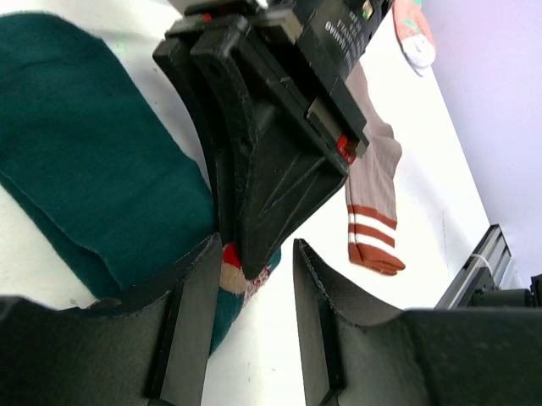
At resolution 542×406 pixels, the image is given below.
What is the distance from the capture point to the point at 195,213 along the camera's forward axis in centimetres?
19.1

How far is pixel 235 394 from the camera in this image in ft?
0.619

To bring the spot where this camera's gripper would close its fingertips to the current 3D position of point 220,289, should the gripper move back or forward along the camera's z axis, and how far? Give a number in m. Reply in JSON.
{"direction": "forward", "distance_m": 0.020}

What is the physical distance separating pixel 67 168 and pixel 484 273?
0.565m

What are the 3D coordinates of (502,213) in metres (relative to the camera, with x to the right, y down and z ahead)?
(0.460, 0.017, 0.647)

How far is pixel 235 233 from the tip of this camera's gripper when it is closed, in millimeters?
29

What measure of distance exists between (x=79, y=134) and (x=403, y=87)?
1.546 feet

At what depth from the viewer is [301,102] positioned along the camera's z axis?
0.143m

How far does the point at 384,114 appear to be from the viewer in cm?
42.5

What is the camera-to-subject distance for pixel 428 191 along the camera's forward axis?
1.509ft

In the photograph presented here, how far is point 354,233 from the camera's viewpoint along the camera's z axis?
0.997 feet

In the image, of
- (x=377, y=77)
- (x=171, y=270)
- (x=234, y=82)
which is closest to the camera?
(x=171, y=270)

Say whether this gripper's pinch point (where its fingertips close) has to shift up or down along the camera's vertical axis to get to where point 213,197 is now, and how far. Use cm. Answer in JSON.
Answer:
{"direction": "up", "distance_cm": 2.2}

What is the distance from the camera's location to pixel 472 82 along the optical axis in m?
0.621

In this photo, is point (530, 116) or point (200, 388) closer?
point (200, 388)

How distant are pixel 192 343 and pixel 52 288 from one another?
8.7cm

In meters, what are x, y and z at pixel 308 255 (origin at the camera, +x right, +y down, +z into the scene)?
(0.014, 0.018, 0.118)

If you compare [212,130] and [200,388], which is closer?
[200,388]

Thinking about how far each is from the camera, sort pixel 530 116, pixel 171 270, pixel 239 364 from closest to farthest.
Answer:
1. pixel 171 270
2. pixel 239 364
3. pixel 530 116

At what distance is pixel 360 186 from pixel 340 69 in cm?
18.5

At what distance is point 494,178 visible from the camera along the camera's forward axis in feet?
2.091

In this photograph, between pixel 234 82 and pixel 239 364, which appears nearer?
pixel 234 82

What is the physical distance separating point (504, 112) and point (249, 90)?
65.1cm

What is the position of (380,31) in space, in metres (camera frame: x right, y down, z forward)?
(0.167, -0.261, 0.494)

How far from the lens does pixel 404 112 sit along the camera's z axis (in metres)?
0.474

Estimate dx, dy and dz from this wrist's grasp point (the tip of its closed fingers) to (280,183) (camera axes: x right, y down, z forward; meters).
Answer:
(0.011, -0.029, 0.019)

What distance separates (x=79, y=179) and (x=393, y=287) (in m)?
0.293
